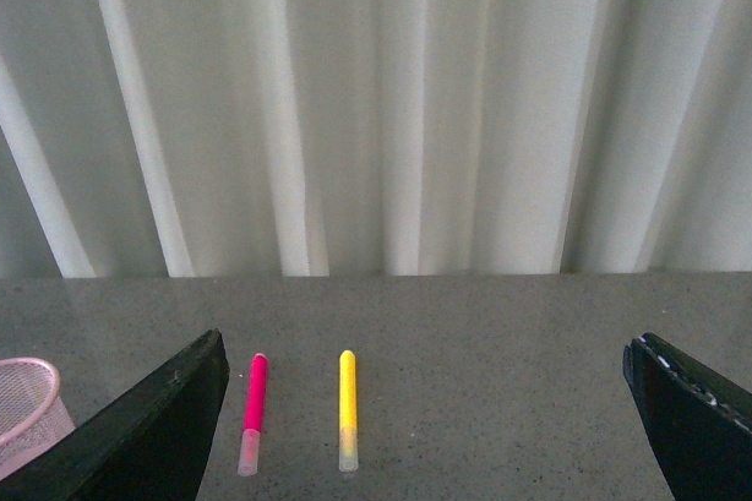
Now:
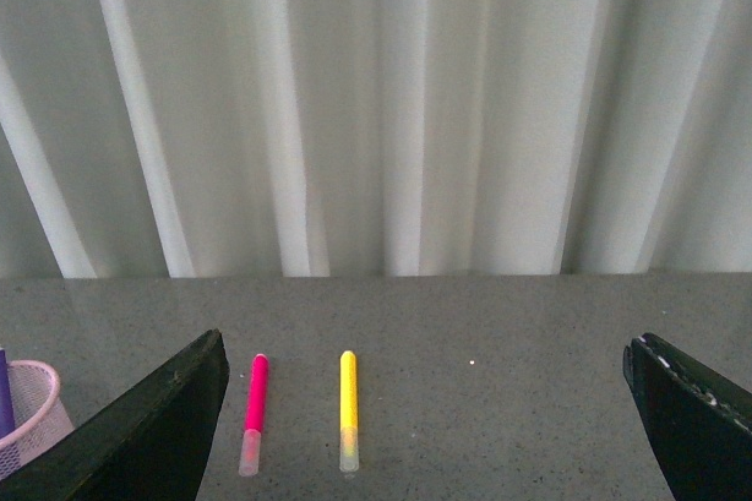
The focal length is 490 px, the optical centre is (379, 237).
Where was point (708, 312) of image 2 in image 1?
[708, 312]
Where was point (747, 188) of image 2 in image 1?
[747, 187]
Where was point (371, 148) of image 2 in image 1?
[370, 148]
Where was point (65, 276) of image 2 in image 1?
[64, 275]
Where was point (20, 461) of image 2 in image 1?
[20, 459]
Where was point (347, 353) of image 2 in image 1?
[346, 352]
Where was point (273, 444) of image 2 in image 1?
[272, 443]
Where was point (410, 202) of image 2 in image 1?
[410, 202]
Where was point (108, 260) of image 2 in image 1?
[107, 260]
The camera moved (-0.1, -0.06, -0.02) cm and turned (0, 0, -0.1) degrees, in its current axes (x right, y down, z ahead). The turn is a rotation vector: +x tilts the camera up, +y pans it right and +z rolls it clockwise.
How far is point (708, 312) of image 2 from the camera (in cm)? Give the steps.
Match in image 1: (708, 312)
Lens distortion: small
Without the rotation = (708, 312) rotated by (0, 0, 0.1) degrees = (708, 313)
Parallax in y = 313 - 312 = 1 px, too small to triangulate
Estimated depth ≈ 57.6 cm
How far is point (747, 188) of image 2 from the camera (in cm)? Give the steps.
Match in image 1: (747, 187)
Lens distortion: small
Without the rotation = (747, 187) rotated by (0, 0, 0.1) degrees = (747, 188)
Parallax in x = 747 - 747 = 0 px, too small to triangulate
Estimated depth ≈ 60.2 cm
